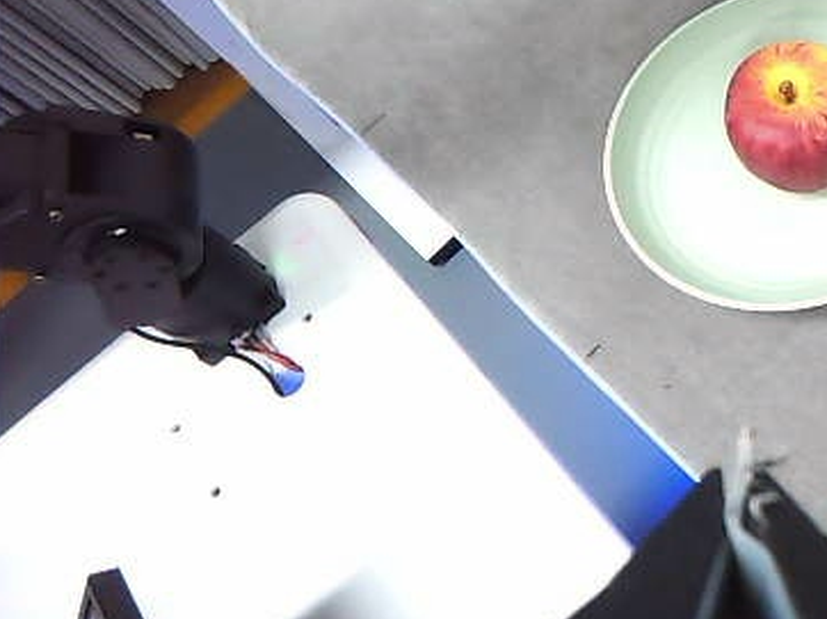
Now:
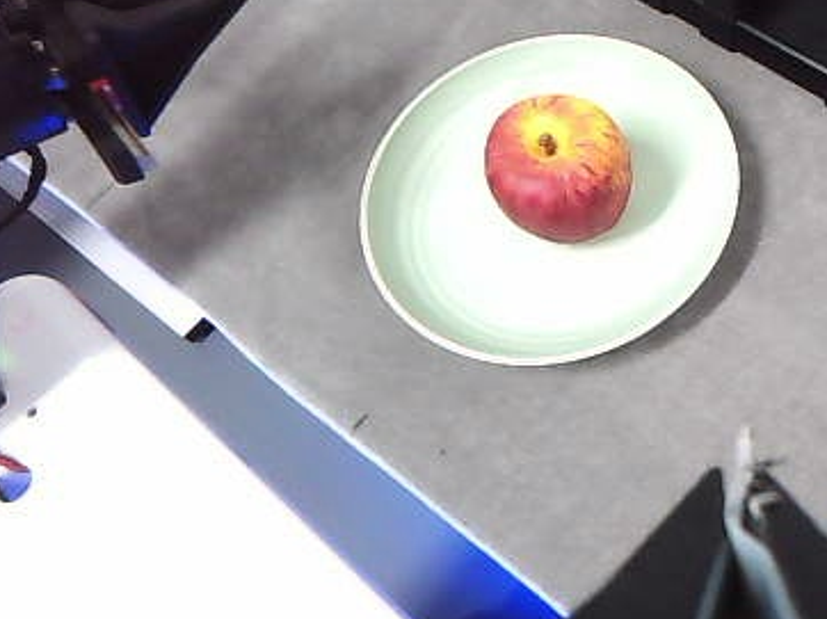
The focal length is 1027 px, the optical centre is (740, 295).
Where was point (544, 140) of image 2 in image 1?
[785, 87]
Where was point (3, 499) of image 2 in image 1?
[279, 393]
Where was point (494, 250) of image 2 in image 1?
[726, 195]
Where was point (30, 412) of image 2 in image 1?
[306, 318]
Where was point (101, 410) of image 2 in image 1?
[369, 319]
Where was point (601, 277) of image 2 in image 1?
out of view
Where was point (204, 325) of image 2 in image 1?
[453, 245]
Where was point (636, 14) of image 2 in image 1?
out of view
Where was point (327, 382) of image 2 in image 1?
[566, 311]
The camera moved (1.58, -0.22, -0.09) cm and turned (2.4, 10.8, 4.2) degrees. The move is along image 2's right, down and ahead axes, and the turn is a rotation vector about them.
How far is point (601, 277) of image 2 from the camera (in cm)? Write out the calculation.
Match in image 1: out of view, so can't triangulate
Depth by eye: about 53.8 cm
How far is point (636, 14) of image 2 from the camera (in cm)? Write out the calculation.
Match in image 1: out of view, so can't triangulate
Depth by eye: about 61.6 cm
